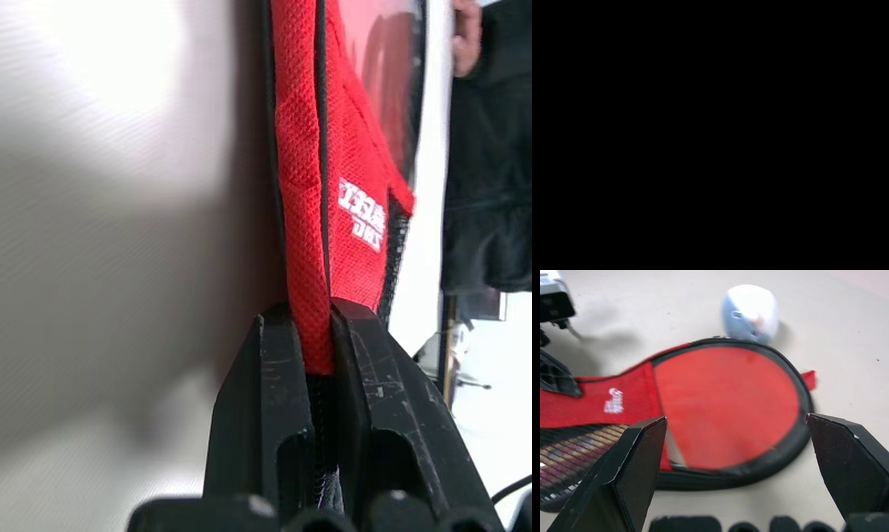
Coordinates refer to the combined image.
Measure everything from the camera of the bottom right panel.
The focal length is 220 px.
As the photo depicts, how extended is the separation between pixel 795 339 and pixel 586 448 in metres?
0.25

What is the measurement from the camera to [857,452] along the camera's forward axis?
68 mm

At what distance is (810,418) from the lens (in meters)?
0.10

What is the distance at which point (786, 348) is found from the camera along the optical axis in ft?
0.84

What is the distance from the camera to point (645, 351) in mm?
258

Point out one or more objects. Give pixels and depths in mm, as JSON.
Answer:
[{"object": "paddle", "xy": [726, 401], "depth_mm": 200}]

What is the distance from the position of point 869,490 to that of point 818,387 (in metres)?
0.17

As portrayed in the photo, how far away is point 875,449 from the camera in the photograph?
65 millimetres

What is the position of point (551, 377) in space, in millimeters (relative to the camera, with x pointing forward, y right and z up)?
(190, -143, 21)

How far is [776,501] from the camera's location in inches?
6.07

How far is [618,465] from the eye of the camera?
6.2 cm

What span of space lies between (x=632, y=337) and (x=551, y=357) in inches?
3.92

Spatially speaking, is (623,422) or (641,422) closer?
(641,422)

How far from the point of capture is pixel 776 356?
0.756 feet

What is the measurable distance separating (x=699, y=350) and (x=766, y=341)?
77 millimetres

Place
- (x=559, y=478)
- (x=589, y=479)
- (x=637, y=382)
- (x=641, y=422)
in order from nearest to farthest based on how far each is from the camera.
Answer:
(x=589, y=479)
(x=641, y=422)
(x=559, y=478)
(x=637, y=382)

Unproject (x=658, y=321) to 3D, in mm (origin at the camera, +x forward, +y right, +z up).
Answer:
(293, -73, 108)

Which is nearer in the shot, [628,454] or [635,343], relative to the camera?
[628,454]
